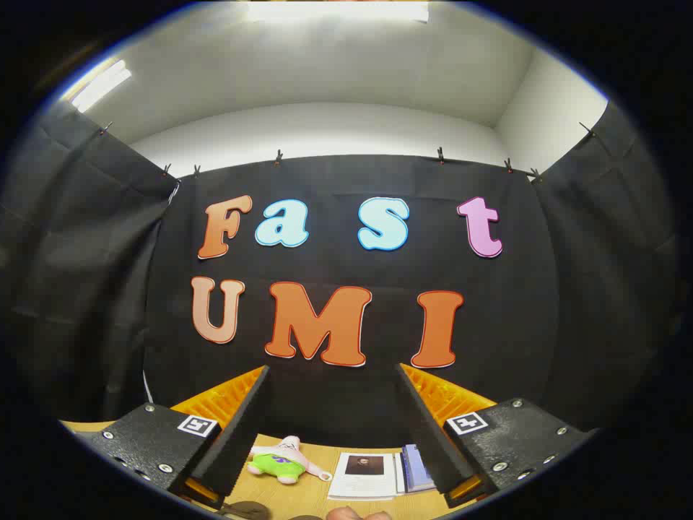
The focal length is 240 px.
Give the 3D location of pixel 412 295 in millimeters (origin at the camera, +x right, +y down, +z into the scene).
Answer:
(236, 144, 810)

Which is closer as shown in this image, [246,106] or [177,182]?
[177,182]

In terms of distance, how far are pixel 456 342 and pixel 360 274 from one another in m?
0.458

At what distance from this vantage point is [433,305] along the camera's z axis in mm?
789

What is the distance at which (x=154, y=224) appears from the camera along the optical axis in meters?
1.036

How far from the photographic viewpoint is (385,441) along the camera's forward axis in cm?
61.4

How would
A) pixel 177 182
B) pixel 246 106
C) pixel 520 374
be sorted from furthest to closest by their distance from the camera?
pixel 246 106
pixel 177 182
pixel 520 374

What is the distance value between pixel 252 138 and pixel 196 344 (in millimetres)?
1560

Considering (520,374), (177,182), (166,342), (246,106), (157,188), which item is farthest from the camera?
(246,106)

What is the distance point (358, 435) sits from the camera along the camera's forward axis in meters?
0.635

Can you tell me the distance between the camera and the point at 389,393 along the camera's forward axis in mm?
691

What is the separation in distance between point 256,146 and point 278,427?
1822 mm

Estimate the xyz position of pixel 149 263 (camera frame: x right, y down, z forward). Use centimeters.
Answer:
(-106.8, 0.5, 95.8)

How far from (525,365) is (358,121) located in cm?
197.6

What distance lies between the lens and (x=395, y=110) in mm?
1614

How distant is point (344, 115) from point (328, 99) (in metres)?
0.351

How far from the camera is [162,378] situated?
0.763 m

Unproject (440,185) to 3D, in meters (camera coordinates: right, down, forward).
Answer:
(0.427, -0.386, 0.967)

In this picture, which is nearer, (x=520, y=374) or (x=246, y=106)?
(x=520, y=374)

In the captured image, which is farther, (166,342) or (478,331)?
(166,342)

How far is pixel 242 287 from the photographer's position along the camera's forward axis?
901 mm

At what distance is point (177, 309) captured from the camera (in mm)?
901

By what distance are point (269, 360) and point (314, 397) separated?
0.765ft
